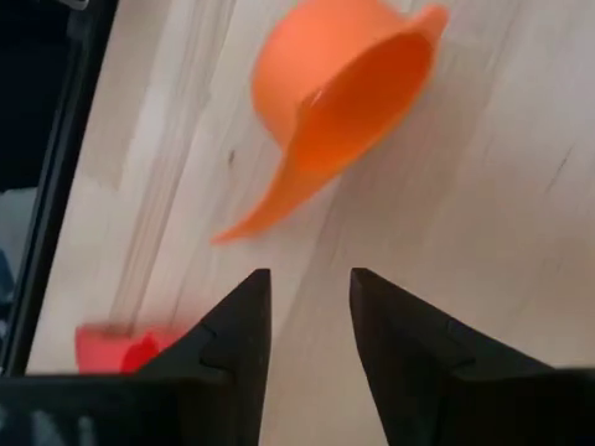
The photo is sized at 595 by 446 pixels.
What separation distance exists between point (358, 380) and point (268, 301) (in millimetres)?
134

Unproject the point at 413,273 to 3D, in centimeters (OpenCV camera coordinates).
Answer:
(5.4, 2.4, 19.0)

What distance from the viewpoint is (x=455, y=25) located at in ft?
0.584

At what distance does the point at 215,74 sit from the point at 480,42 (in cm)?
13.7

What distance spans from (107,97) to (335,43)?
7.52 inches

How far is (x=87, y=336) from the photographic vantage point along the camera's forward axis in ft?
0.872

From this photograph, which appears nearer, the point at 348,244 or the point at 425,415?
the point at 425,415

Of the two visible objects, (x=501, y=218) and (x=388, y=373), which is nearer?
(x=388, y=373)

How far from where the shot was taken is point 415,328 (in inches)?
2.84

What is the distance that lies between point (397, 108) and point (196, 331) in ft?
0.470

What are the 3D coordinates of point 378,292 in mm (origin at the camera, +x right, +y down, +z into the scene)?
(18, 15, 89)

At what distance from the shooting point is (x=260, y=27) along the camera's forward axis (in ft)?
0.703

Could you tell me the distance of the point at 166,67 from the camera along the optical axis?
0.790ft

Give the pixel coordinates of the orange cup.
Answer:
(340, 86)

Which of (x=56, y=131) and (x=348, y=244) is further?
(x=56, y=131)

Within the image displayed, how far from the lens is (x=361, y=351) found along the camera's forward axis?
9.7 centimetres

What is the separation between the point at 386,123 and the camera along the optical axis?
7.17 inches

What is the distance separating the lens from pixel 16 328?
31.3 cm
